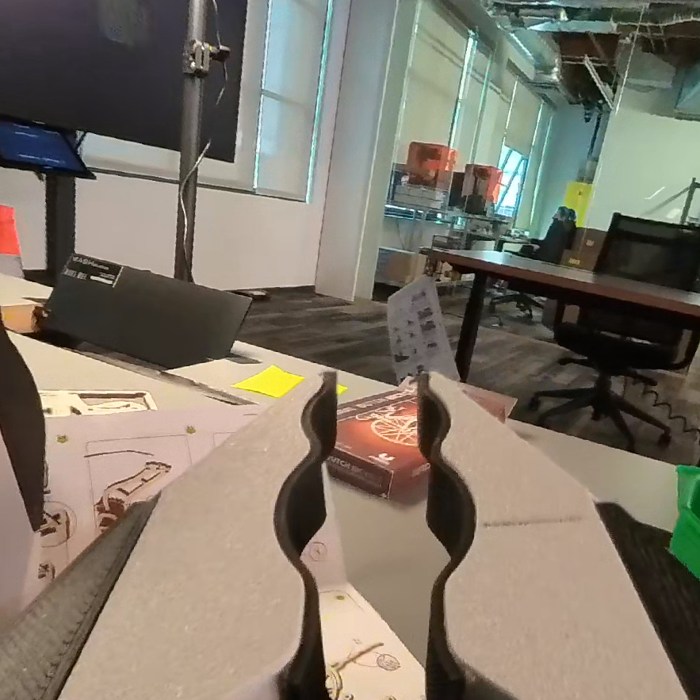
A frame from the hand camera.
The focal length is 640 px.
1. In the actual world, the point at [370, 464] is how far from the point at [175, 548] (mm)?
Estimated: 296 millimetres.
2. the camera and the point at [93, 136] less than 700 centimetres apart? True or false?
True.
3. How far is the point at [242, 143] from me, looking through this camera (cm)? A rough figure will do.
483 centimetres or so.
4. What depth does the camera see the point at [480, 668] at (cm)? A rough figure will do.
I'd estimate 7 centimetres.
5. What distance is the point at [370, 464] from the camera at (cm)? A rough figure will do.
The depth is 38 centimetres.
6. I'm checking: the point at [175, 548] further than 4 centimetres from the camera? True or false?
True.
